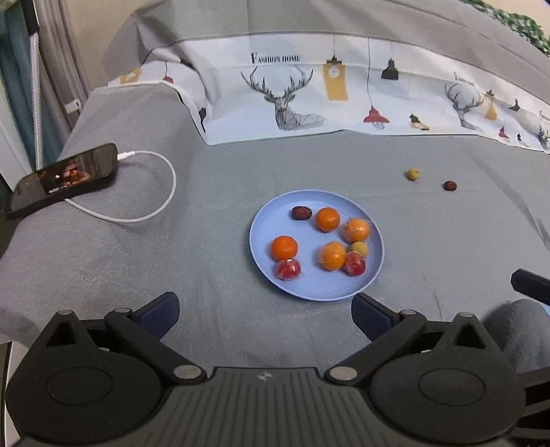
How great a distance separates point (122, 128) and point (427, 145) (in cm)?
68.6

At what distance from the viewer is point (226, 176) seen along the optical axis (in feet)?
1.64

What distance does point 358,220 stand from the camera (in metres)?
0.40

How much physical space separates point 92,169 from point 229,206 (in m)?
0.24

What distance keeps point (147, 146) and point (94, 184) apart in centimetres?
11.1

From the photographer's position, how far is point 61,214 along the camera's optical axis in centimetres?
22.1

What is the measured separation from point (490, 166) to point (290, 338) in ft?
2.33

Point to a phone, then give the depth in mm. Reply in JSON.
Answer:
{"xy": [63, 178], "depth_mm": 239}

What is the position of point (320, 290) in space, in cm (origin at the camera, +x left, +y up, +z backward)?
(-6.2, -9.1, -35.0)

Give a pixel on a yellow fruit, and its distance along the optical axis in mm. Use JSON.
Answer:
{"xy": [413, 173], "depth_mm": 502}

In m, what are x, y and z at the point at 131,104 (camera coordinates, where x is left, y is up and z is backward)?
(0.243, 0.205, -0.371)

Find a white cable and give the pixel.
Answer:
(175, 181)

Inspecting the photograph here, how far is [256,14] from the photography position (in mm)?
514

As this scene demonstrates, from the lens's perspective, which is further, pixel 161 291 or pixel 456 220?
pixel 456 220

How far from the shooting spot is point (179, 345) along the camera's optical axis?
0.772 feet

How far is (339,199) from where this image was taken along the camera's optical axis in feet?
1.43

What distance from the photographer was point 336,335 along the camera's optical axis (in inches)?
12.34

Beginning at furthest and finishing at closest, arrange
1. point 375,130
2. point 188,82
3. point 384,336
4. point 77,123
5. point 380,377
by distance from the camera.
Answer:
point 375,130 > point 188,82 > point 77,123 > point 384,336 > point 380,377

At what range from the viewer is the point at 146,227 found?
11.33 inches

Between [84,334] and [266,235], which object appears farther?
[266,235]

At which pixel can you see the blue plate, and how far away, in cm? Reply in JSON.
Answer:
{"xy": [264, 239], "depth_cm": 39.6}
